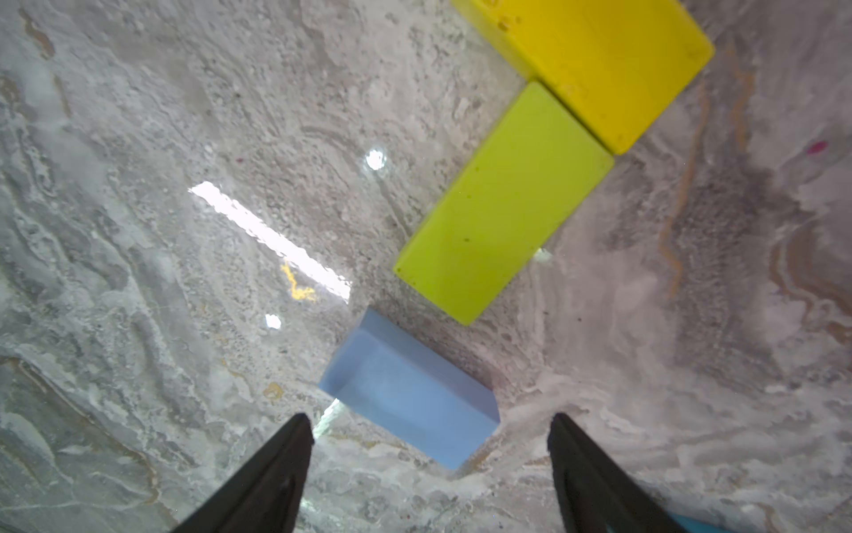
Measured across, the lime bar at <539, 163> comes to 3 centimeters.
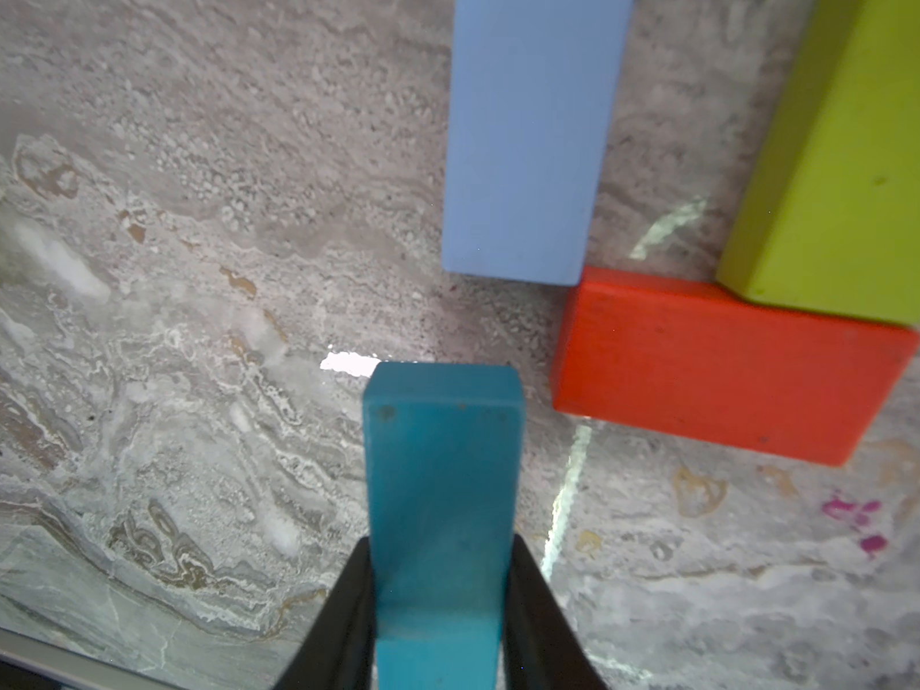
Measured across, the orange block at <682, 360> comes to 3 centimeters.
